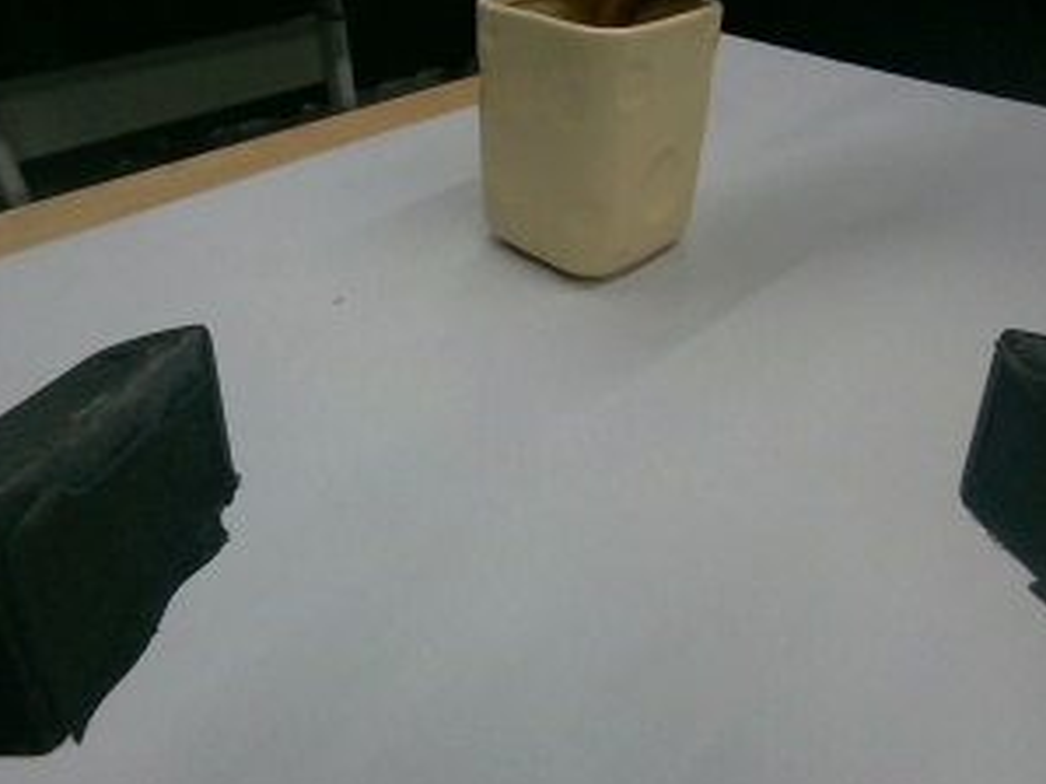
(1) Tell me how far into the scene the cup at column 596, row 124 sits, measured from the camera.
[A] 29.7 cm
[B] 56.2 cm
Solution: A
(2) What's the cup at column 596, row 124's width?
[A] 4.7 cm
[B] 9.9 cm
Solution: B
